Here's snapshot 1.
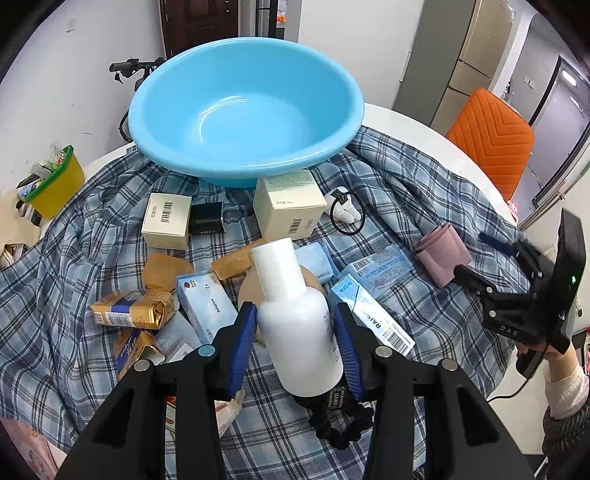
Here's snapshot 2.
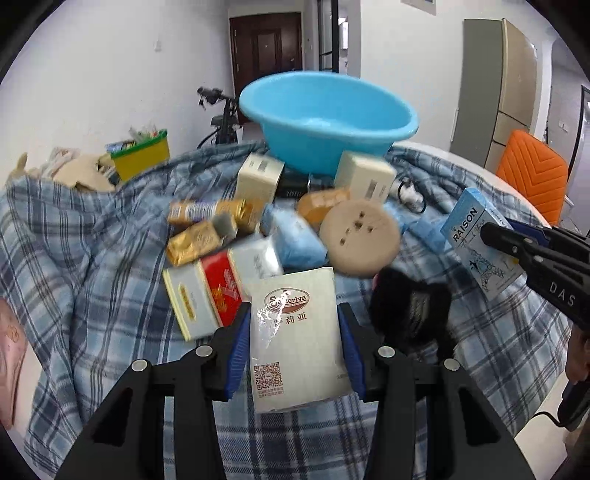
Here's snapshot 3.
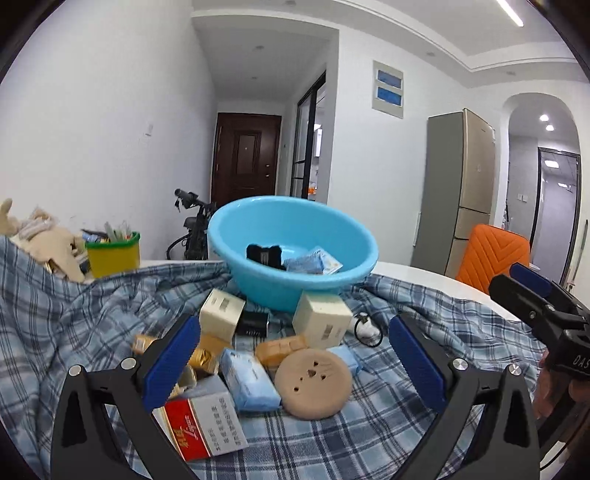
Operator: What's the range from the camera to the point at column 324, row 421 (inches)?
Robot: 6.8
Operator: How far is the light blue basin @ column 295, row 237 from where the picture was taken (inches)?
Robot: 21.3
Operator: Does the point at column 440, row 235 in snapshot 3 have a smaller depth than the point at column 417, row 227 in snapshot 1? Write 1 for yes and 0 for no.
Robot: 0
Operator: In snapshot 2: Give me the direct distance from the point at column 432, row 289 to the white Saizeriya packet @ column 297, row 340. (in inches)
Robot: 4.5
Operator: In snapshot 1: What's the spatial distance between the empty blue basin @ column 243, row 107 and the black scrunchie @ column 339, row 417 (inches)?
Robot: 18.3
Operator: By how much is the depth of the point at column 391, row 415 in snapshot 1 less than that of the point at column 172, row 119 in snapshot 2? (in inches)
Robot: 41.8
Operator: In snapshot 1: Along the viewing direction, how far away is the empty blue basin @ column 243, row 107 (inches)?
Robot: 13.3
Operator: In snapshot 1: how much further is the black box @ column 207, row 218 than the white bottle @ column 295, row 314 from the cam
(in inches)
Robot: 5.5
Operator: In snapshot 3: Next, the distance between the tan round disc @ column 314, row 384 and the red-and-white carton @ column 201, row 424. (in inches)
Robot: 4.7
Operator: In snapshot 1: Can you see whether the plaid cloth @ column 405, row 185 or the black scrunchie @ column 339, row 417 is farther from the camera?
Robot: plaid cloth
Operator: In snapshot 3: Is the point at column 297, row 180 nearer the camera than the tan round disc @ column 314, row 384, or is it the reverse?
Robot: tan round disc @ column 314, row 384
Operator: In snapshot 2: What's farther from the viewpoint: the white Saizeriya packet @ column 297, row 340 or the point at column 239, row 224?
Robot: point at column 239, row 224
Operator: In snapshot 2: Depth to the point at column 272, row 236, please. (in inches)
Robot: 8.4
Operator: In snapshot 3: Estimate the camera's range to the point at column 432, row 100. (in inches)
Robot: 60.1
